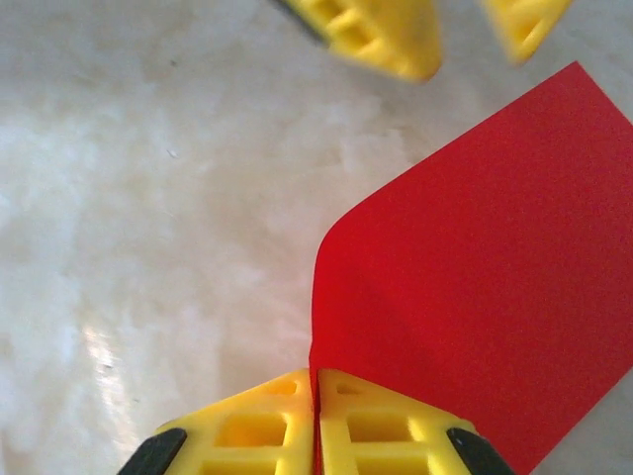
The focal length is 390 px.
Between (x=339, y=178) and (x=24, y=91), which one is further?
(x=24, y=91)

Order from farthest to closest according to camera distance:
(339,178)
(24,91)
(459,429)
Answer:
1. (24,91)
2. (339,178)
3. (459,429)

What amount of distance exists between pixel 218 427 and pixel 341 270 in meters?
0.091

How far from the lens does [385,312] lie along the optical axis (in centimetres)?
14.2

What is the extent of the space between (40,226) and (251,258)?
0.304ft

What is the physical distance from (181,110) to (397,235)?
119 millimetres

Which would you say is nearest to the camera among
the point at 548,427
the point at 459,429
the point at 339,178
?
the point at 459,429

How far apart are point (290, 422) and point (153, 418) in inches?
3.50

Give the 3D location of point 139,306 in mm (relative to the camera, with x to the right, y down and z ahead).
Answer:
(-68, 25, 149)

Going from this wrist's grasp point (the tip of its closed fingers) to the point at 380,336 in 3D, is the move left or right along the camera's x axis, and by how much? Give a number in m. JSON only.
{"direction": "right", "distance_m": 0.022}

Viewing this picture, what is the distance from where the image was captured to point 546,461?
0.413 ft

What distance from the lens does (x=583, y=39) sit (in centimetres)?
20.2

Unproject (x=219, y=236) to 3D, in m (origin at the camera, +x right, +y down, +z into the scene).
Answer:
(-0.040, -0.002, 0.160)

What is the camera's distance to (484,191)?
159 millimetres

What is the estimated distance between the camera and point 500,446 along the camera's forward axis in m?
0.125

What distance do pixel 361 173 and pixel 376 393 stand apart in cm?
11.2

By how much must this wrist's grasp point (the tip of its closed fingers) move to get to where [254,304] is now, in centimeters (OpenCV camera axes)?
(-2.4, -1.1, 5.5)

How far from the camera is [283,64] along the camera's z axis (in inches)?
7.79

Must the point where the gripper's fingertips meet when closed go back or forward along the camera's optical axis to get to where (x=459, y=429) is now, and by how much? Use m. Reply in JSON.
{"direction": "back", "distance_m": 0.030}

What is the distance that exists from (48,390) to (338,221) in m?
0.123

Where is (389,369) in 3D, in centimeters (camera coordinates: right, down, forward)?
(2.5, 4.4, 13.4)

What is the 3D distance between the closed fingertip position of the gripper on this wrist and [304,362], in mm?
48

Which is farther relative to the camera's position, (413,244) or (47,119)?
(47,119)

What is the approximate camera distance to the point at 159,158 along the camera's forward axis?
17.6cm

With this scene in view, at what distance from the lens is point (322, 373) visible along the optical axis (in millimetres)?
85

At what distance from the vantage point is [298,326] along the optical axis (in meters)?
0.145

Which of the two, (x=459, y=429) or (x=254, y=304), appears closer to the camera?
(x=459, y=429)
